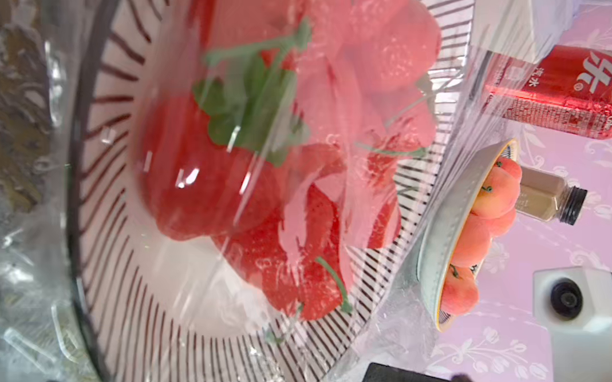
**Estimate, in the real 3D scene, the distance from point (261, 3) to point (311, 315). Tell me briefly.**
The Euclidean distance from point (261, 3) to point (311, 315) measures 4.3 inches.

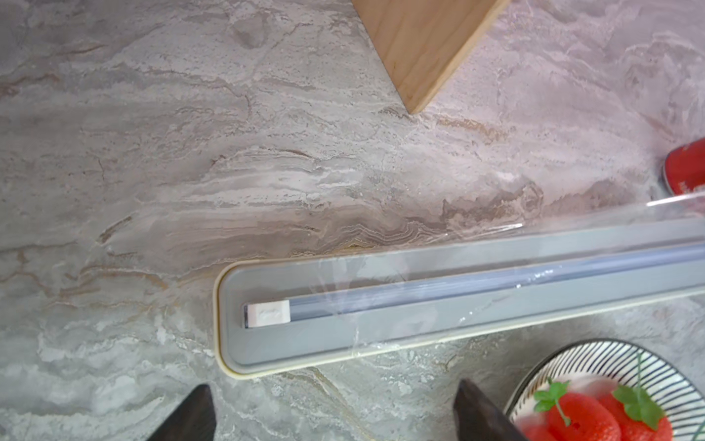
**Estimate, in the real 3D scene, the distance from point (610, 301) to point (635, 66). Tell me briefly.**
The Euclidean distance from point (610, 301) to point (635, 66) measures 12.1 inches.

